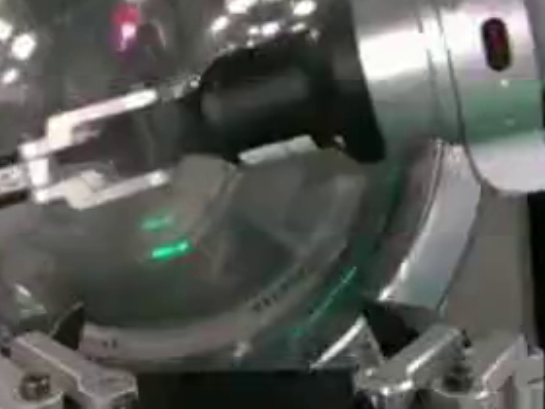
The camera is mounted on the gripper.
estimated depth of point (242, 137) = 27.1cm
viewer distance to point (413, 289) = 51.7cm
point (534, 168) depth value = 25.5cm
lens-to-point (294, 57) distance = 25.0cm
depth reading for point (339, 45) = 24.5cm
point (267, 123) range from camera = 26.2cm
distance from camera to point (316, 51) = 24.8cm
